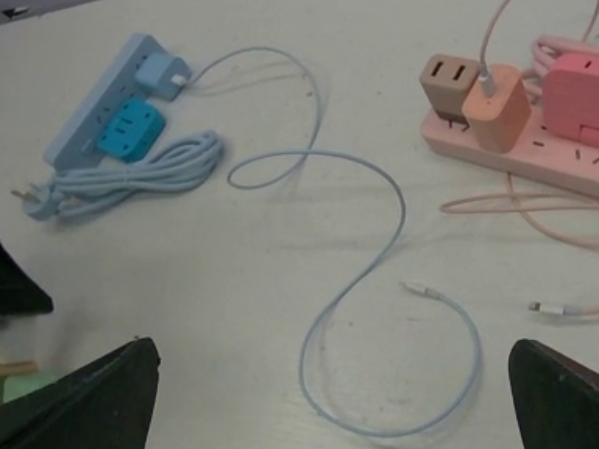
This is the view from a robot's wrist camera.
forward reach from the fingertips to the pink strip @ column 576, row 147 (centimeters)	24.3
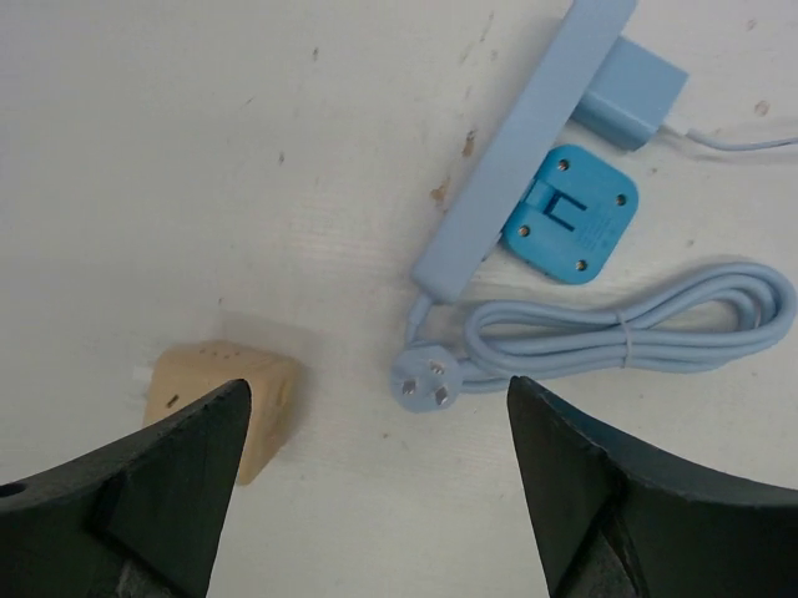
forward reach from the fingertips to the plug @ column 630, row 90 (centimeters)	15.9
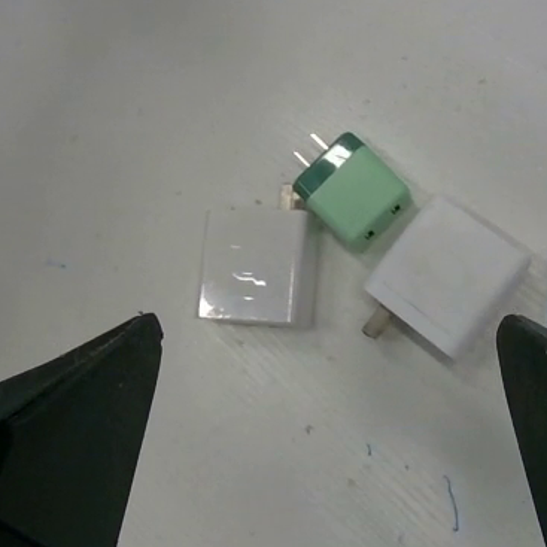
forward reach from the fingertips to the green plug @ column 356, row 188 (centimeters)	12.4
